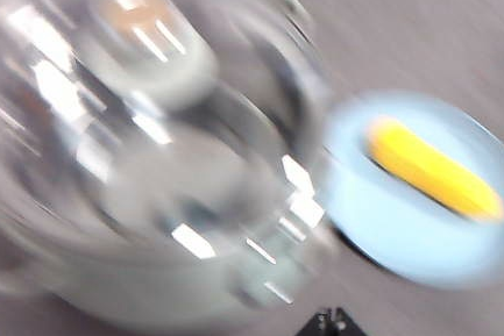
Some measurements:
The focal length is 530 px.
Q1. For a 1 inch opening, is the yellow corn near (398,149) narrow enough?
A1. No.

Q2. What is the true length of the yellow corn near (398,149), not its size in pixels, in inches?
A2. 6.0 inches.

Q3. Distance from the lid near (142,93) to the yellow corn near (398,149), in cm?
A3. 25.2 centimeters.

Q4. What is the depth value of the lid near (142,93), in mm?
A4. 324 millimeters.

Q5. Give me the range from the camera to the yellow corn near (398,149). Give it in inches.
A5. 19.7 inches.

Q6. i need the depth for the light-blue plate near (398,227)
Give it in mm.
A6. 490 millimeters.

